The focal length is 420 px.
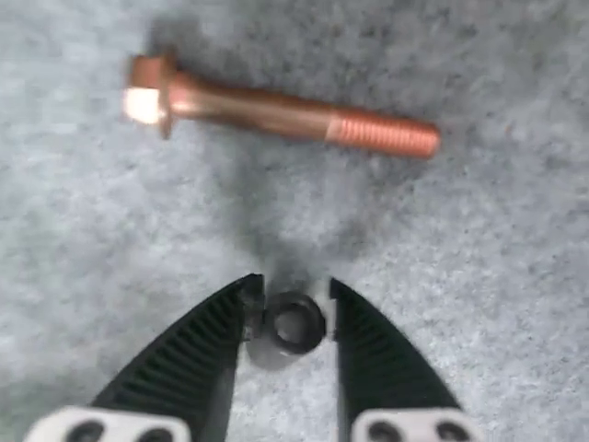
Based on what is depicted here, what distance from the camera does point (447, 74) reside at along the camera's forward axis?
102 millimetres

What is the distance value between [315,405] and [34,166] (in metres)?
0.130

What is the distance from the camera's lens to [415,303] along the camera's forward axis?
141 mm

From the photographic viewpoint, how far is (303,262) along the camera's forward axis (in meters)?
0.129

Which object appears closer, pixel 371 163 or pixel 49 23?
pixel 49 23

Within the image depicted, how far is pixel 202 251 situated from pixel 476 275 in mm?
88

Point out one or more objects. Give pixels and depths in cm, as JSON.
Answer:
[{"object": "copper bolt", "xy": [276, 109], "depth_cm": 9.6}, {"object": "black sleeve", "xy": [295, 323], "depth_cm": 11.3}, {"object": "worktop", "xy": [515, 276], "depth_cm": 13.7}]

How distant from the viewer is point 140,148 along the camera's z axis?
10.7cm

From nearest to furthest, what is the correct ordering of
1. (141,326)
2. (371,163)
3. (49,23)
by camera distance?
(49,23)
(371,163)
(141,326)

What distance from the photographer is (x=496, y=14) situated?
95mm

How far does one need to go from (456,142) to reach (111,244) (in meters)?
0.100

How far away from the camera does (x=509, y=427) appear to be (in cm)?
18.1

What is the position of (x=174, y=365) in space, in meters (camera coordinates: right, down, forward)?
(-0.025, 0.032, 0.090)

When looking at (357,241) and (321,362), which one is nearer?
(357,241)

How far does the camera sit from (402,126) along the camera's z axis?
0.103 meters

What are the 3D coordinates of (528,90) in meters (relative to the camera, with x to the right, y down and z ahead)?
(0.059, -0.031, 0.105)

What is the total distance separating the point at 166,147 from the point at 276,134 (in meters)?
0.029

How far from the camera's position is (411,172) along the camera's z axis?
11.5 centimetres
